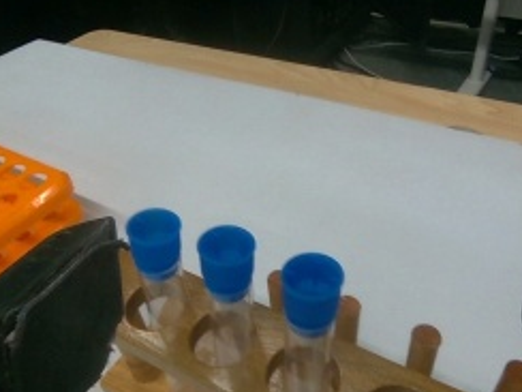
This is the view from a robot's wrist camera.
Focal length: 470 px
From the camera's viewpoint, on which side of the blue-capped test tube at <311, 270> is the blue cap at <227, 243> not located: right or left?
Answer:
right
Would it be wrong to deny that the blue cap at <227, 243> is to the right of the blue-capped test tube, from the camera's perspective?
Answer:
no
